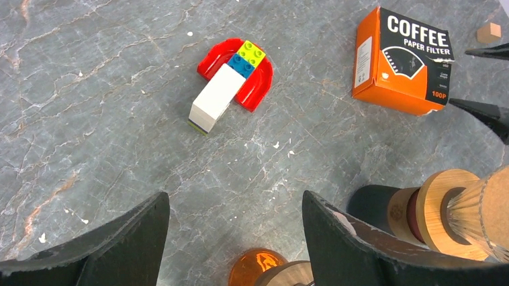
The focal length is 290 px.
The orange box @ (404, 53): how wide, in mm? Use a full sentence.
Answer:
The physical width of the orange box @ (404, 53) comes out to 148 mm.
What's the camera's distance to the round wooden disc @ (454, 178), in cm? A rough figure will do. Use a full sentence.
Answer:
The round wooden disc @ (454, 178) lies at roughly 31 cm from the camera.
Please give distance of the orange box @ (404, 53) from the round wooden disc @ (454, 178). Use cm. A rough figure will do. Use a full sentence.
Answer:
The distance from the orange box @ (404, 53) to the round wooden disc @ (454, 178) is 22 cm.
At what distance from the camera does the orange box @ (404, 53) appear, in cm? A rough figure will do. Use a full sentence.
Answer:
The camera sees the orange box @ (404, 53) at a depth of 44 cm.
